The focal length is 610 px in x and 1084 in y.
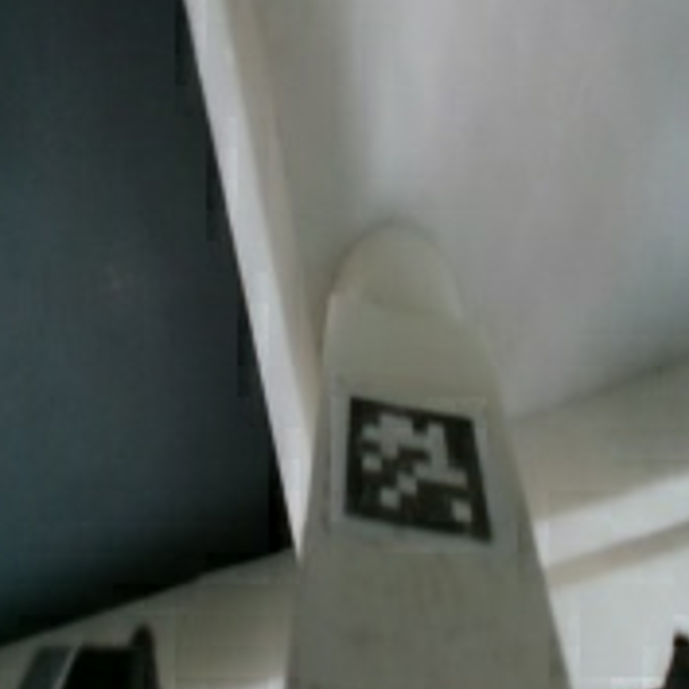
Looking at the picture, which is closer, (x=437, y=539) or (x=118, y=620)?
(x=437, y=539)

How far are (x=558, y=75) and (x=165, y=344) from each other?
99mm

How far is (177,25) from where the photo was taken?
0.448 feet

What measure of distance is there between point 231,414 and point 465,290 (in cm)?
6.1

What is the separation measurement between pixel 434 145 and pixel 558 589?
0.201ft

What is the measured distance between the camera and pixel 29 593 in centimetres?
17.4

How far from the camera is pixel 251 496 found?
16.3cm

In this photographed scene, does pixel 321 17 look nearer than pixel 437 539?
No

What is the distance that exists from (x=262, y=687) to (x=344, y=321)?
0.057 m

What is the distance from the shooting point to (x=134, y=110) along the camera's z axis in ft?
0.464

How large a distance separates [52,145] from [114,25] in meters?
0.023

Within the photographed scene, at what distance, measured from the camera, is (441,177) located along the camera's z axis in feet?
0.453

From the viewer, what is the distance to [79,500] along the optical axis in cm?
16.6

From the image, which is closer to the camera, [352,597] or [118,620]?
[352,597]

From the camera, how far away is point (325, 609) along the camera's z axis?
70 mm

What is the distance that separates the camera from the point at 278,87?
135 mm

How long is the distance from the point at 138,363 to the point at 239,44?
6.2 centimetres

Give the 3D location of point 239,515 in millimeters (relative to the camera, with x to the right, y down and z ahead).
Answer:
(-28, 26, 165)

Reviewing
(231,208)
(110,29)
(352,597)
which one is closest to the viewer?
(352,597)

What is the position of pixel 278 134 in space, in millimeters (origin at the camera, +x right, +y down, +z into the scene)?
(-15, -26, 138)

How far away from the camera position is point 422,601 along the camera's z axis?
0.073m

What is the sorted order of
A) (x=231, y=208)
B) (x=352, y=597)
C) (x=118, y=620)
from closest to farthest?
(x=352, y=597)
(x=231, y=208)
(x=118, y=620)

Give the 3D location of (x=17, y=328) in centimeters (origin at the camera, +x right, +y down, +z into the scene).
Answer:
(-8.0, -0.2, 15.5)
